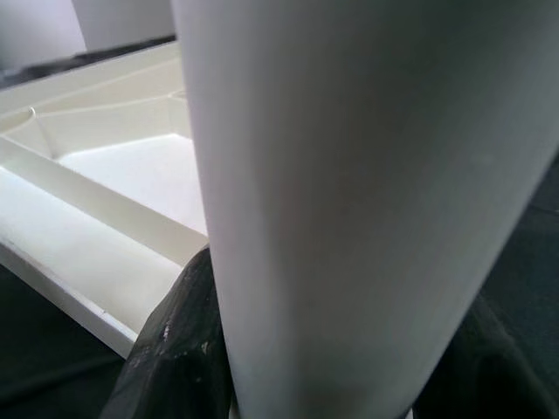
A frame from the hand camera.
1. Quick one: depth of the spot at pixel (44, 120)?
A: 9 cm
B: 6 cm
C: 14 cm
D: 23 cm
D
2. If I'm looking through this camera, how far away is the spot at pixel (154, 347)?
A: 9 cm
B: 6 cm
B
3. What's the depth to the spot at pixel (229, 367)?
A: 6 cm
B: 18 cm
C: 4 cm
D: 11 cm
A
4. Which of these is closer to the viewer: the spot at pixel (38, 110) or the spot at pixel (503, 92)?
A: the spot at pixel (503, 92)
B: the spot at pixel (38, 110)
A
